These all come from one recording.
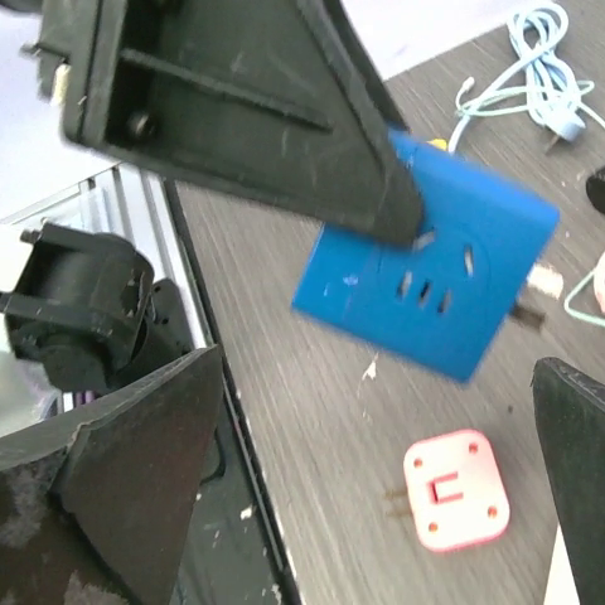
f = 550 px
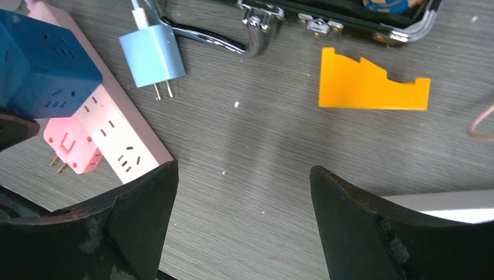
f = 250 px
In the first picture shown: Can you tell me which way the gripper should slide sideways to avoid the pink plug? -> left
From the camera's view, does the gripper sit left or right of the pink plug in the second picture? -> right
